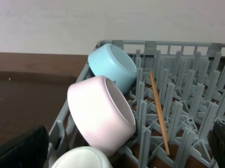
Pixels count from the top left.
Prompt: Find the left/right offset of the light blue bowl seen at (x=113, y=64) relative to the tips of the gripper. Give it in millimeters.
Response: left 27 mm

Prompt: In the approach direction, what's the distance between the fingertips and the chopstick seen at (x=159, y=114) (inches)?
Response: 7.4 in

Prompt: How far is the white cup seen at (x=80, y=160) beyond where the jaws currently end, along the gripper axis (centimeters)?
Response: 3.8 cm

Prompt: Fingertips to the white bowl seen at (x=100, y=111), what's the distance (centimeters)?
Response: 10.6 cm

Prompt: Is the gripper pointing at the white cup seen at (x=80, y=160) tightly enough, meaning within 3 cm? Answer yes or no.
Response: no

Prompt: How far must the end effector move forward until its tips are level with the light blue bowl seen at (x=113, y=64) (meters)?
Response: 0.230 m

